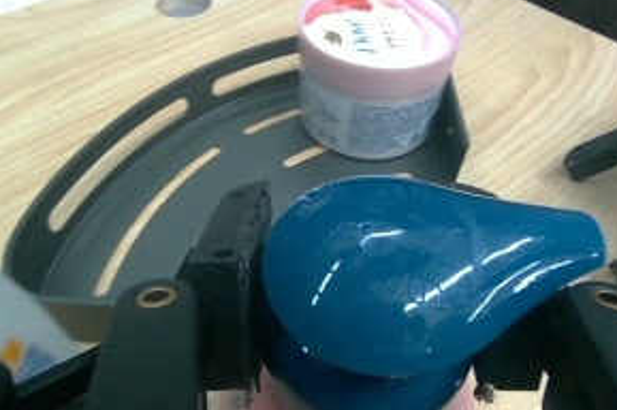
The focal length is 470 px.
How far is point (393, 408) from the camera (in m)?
0.08
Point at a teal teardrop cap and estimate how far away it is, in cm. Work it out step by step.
Pixel: (417, 270)
Opposite edges: (265, 252), (537, 305)
Size in pixels = √((537 - 265)² + (305 - 252)²) = 277 px
Real size ≈ 4.6 cm
Depth = focal length × real size / size in pixels = 470 × 4.6 / 277 = 7.8 cm
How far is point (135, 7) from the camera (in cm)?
40.9
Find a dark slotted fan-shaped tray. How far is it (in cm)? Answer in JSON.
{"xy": [127, 193], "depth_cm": 27.4}
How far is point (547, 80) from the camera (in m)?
0.36
